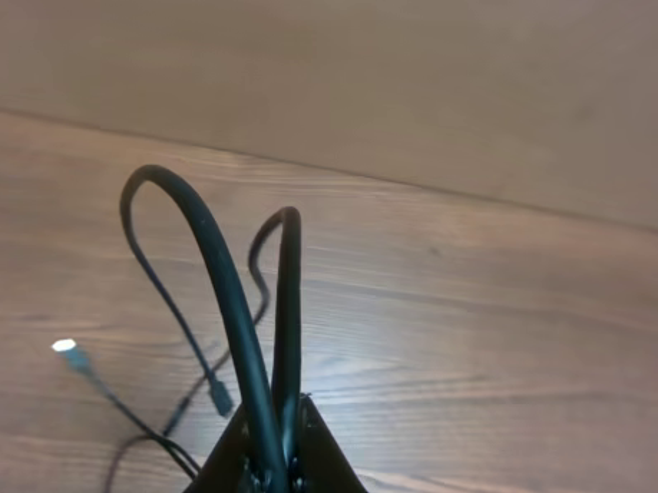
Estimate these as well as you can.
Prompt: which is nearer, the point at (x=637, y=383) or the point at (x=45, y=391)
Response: The point at (x=45, y=391).

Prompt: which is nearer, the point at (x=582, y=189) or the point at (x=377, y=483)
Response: The point at (x=377, y=483).

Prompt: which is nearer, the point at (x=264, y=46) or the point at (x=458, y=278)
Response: The point at (x=264, y=46).

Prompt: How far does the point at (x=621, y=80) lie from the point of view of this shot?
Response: 0.50 m.

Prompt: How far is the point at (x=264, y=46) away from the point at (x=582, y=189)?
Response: 0.48 m.

